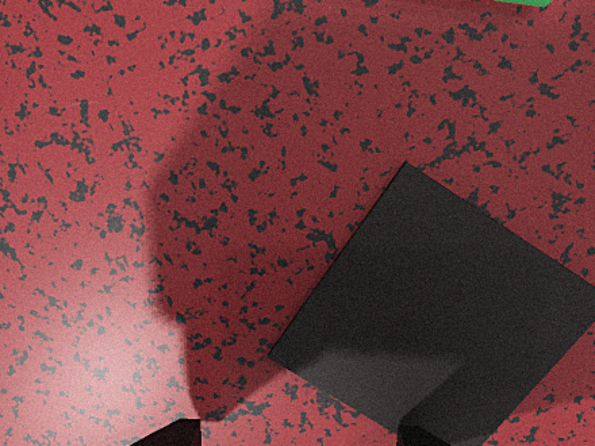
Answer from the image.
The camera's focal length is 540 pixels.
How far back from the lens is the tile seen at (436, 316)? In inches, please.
It's roughly 4.5 in from the lens.
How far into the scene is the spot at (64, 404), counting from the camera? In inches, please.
About 5.1 in.
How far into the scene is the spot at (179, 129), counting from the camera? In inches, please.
4.3 in from the camera.
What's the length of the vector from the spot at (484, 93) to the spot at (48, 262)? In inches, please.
Looks like 3.9 in.
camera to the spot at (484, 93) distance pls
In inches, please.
Roughly 4.1 in.
